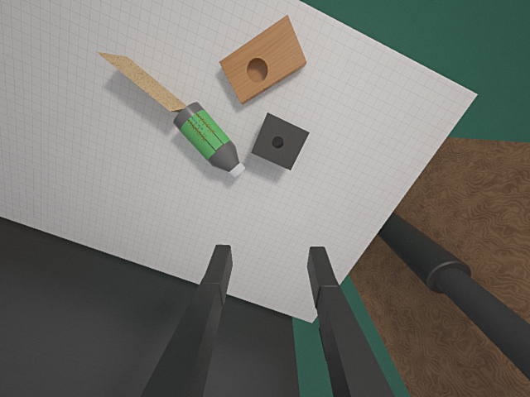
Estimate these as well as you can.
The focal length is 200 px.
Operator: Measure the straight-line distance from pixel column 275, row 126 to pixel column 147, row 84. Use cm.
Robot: Roughly 20.7 cm
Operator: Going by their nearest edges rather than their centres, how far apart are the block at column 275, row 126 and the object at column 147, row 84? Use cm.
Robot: Roughly 13.1 cm
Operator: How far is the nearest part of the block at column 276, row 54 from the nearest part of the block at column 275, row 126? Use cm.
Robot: Roughly 3.3 cm
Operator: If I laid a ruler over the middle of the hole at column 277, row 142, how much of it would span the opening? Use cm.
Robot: Roughly 1.9 cm
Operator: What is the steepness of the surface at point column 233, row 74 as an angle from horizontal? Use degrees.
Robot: Roughly 0°
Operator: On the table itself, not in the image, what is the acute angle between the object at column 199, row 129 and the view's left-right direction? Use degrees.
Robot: Roughly 50°
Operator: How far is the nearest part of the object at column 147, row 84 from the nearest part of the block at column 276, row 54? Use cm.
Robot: Roughly 8.5 cm
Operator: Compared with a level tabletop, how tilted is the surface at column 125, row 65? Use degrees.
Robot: Roughly 78°
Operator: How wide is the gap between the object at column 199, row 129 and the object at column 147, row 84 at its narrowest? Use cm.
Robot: Roughly 1.0 cm
